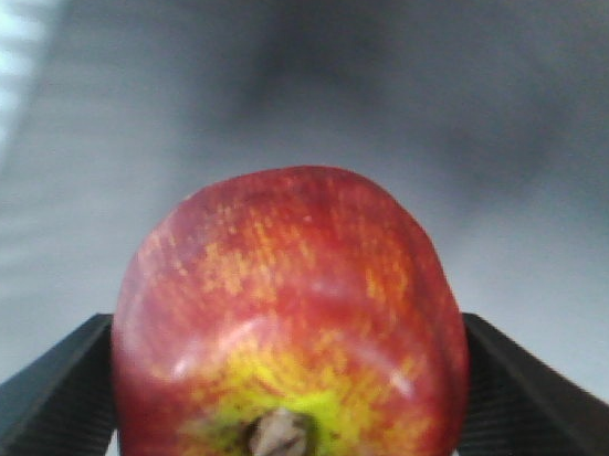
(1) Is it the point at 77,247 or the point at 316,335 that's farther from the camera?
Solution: point at 77,247
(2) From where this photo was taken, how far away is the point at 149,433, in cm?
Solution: 9.3
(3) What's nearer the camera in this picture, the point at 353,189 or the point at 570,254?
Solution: point at 353,189
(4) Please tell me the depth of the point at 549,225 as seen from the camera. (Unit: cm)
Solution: 25.6
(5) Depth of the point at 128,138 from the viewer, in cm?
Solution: 26.5
